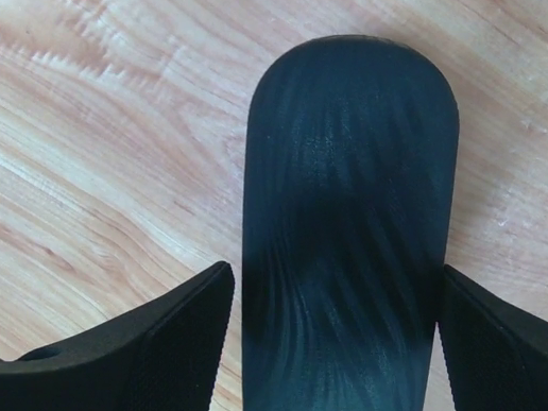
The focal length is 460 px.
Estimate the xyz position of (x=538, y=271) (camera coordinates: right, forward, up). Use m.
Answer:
(0.092, 0.148, -0.023)

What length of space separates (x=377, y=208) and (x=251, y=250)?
0.130 ft

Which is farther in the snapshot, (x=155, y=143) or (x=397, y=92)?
(x=155, y=143)

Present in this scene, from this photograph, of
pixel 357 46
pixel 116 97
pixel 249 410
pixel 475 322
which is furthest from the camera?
pixel 116 97

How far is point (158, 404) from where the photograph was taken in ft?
0.309

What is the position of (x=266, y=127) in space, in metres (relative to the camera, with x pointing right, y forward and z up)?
(-0.002, 0.129, 0.021)

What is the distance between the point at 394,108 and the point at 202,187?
0.257ft

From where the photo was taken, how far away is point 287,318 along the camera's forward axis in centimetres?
13.6

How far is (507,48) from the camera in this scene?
134 mm

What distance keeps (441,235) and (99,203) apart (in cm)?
12.6

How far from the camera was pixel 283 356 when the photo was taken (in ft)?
0.454

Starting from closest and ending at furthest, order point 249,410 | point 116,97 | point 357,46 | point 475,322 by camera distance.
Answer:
1. point 475,322
2. point 357,46
3. point 249,410
4. point 116,97

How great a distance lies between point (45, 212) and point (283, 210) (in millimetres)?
108

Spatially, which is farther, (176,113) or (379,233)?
(176,113)

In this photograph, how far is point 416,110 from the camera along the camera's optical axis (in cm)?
12.2

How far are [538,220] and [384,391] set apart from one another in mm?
76

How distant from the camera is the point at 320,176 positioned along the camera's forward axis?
126 millimetres

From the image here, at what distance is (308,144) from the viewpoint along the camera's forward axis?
0.125m

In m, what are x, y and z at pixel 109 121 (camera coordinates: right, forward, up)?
(-0.058, 0.172, 0.030)

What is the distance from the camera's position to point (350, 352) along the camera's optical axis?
0.440ft

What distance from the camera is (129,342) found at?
86 millimetres

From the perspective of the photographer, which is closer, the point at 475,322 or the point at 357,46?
the point at 475,322

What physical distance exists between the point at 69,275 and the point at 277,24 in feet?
0.420
